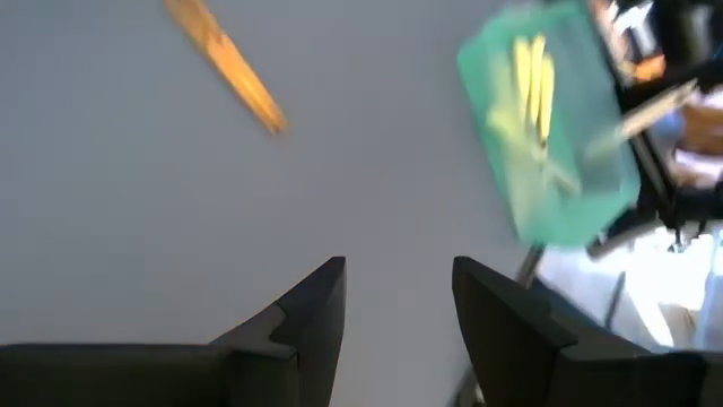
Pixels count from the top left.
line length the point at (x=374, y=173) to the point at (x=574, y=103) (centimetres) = 34
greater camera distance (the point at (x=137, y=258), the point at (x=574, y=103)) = point at (x=574, y=103)
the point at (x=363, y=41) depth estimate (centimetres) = 35
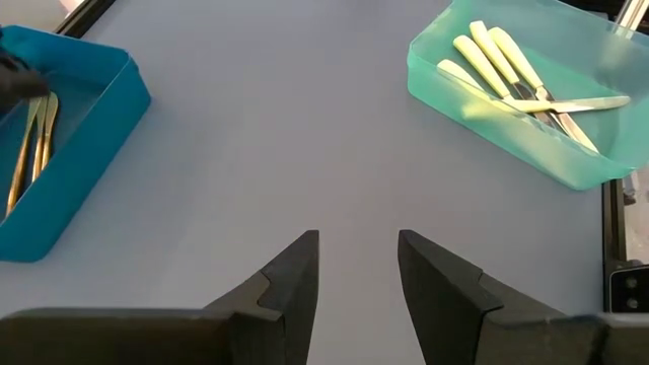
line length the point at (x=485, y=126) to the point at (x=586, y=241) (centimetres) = 17
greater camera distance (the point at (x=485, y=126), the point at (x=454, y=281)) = point at (x=485, y=126)
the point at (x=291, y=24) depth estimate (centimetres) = 50
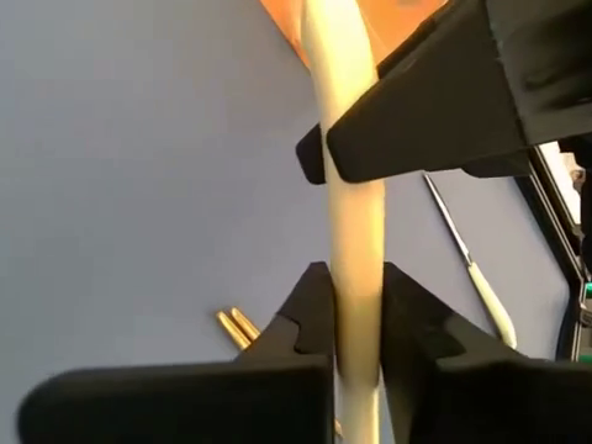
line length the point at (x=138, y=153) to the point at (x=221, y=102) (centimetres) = 6
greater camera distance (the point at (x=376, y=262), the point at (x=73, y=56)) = point at (x=73, y=56)
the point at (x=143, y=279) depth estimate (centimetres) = 20
